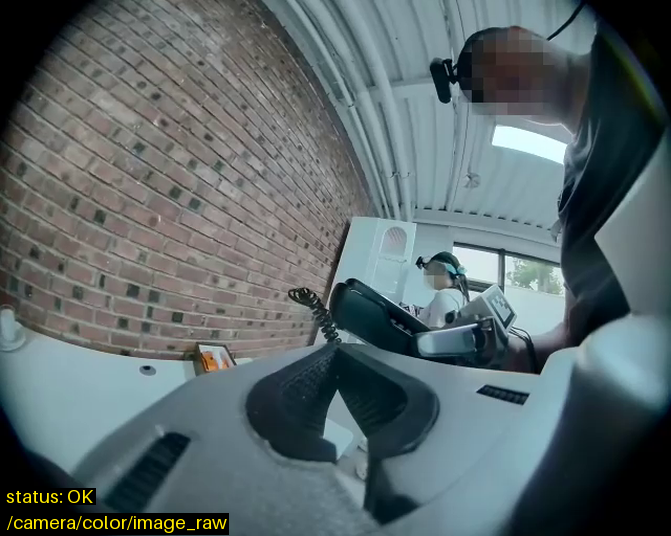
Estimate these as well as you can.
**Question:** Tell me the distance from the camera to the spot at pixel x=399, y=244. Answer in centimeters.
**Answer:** Approximately 117.0 cm

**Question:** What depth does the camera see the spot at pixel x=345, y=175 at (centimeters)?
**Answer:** Approximately 130.6 cm

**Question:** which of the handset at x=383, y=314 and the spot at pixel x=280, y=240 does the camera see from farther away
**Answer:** The spot at pixel x=280, y=240

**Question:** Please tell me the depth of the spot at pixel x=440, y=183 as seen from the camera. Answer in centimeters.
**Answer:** Approximately 176.8 cm

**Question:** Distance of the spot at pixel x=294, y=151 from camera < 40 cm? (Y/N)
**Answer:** N

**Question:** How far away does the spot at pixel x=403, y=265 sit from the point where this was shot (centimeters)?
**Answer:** Approximately 110.5 cm

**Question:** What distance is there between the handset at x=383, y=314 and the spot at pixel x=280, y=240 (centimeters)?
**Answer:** Approximately 78.0 cm

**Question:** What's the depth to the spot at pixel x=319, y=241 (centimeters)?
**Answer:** Approximately 114.1 cm

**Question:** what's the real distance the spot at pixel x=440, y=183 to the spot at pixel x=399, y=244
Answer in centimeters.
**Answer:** Approximately 144.6 cm

